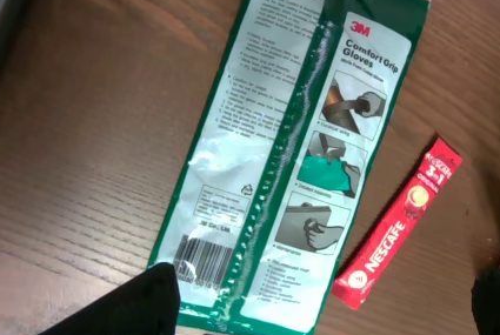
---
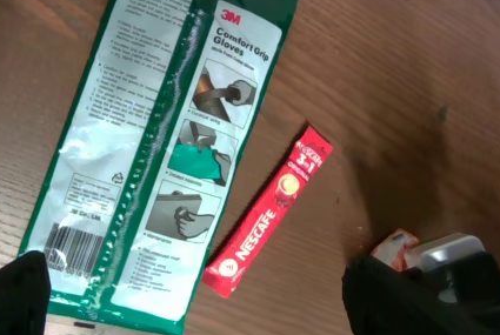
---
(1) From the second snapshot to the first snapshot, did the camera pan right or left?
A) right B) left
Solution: B
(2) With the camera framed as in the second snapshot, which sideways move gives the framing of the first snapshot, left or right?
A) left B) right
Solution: A
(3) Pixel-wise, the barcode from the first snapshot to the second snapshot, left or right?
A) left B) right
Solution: A
